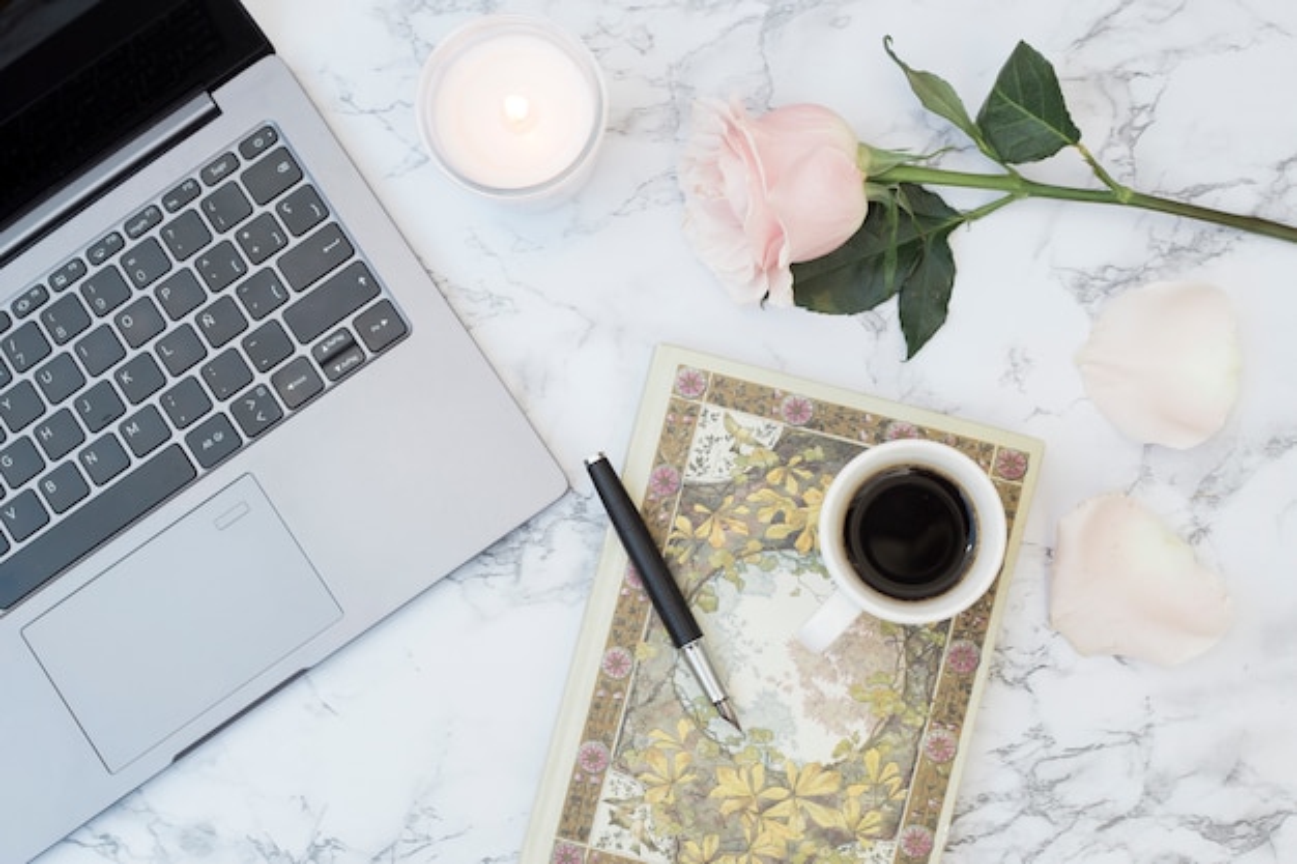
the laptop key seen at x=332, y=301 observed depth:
76.4cm.
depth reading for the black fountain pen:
77.2cm.
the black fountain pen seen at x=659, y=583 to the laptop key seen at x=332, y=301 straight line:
16.2cm.
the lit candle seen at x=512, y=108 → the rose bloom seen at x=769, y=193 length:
11.0cm.
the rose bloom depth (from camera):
71.9cm.
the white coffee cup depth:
75.6cm.
